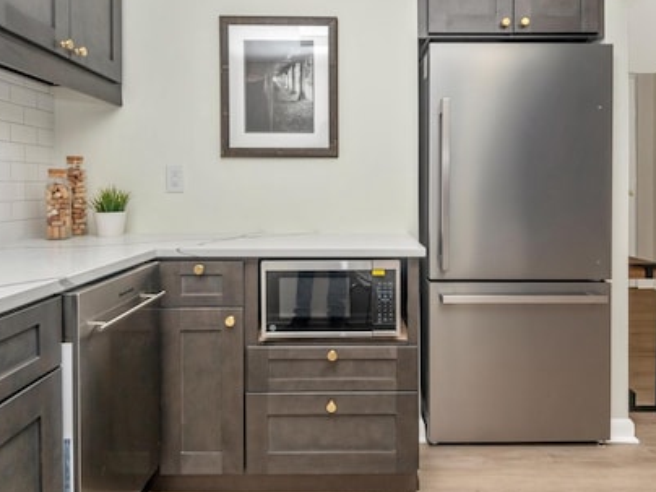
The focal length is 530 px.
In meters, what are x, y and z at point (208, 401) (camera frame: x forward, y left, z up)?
(1.96, 0.42, -0.55)

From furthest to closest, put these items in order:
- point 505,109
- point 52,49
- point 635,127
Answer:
point 635,127
point 505,109
point 52,49

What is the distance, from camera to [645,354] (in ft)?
11.4

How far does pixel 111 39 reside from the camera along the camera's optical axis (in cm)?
222

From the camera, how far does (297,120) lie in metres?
2.41

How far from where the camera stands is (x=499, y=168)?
2174 mm

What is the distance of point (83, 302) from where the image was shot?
1388 millimetres

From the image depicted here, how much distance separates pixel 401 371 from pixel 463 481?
0.54m

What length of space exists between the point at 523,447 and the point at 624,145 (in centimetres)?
140

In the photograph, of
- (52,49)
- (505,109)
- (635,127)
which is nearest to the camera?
(52,49)

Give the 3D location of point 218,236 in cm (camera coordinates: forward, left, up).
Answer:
(227, 47, 5)

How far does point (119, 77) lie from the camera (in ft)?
7.65

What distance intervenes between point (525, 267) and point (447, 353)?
49 centimetres

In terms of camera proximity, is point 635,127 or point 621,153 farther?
point 635,127

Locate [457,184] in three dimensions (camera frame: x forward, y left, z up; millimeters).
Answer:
(2189, -545, 265)

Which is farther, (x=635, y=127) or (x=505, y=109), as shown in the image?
(x=635, y=127)

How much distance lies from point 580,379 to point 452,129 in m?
1.20

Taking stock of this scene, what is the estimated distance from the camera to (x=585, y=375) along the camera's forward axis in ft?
7.52

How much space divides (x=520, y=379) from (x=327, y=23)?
5.88 ft

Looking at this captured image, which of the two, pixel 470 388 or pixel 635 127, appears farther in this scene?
pixel 635 127

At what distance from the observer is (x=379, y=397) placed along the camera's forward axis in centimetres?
195

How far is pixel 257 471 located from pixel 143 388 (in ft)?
1.72

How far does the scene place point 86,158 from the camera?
2.43 m
